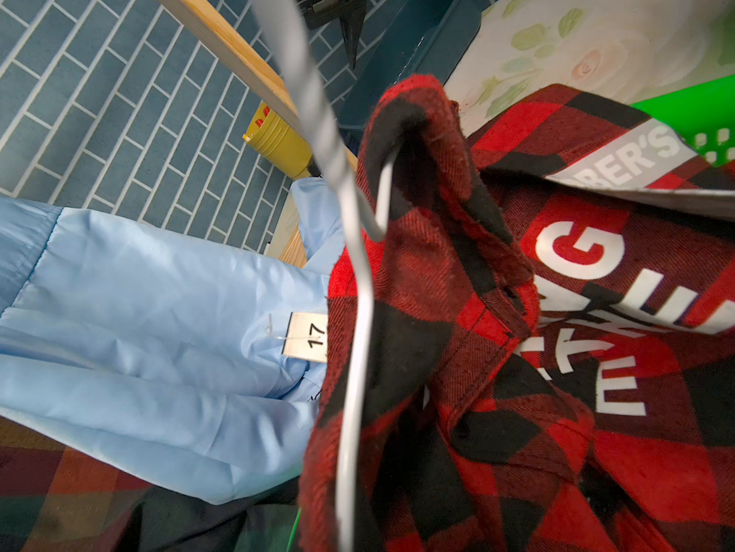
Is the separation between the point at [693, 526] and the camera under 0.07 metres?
no
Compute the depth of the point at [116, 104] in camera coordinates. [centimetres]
approximately 55.4 centimetres
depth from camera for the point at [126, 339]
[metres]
approximately 0.197 metres
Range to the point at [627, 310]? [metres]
approximately 0.150 metres
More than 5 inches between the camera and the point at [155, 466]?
yes
